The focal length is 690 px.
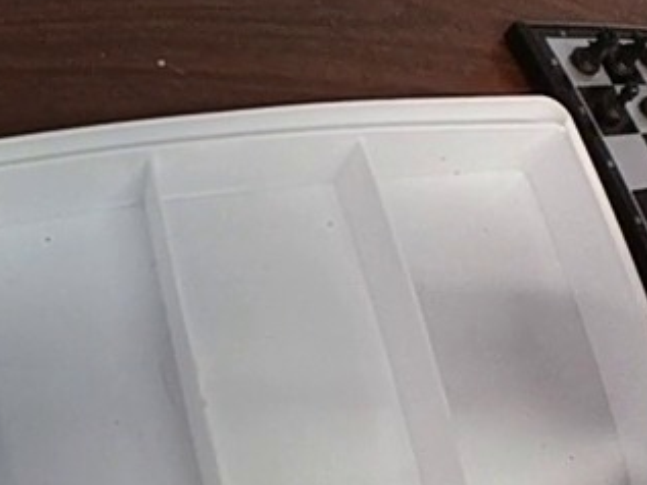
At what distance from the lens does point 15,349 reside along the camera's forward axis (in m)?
0.22

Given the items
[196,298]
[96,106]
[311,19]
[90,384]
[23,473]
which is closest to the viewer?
[23,473]

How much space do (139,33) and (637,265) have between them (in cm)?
25.9

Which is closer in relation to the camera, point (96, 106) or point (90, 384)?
point (90, 384)

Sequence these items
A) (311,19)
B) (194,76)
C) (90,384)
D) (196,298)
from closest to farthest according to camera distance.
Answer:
(90,384)
(196,298)
(194,76)
(311,19)

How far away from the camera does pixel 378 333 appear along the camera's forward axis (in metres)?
0.26

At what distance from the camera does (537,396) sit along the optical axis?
0.896 ft

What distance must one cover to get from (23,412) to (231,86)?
0.17 metres

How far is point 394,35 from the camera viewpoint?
0.34 metres

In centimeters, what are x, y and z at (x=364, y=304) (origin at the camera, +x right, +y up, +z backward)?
(1.6, -2.4, -26.6)

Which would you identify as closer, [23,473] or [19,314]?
[23,473]

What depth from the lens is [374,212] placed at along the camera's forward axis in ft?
0.85

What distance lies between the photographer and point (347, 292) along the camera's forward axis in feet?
0.87

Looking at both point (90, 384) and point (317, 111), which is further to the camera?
point (317, 111)

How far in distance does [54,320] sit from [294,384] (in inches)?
3.54

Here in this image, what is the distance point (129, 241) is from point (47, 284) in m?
0.04

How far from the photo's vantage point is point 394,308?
0.830ft

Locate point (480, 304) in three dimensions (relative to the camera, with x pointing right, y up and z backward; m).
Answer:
(0.066, -0.025, -0.283)

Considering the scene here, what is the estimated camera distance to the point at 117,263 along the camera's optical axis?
244mm

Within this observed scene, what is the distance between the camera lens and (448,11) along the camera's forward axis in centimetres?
36.8

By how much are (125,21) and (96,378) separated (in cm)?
17.1

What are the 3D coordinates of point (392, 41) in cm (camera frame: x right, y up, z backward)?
(3.7, 10.3, -34.3)

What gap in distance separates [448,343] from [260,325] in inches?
3.02
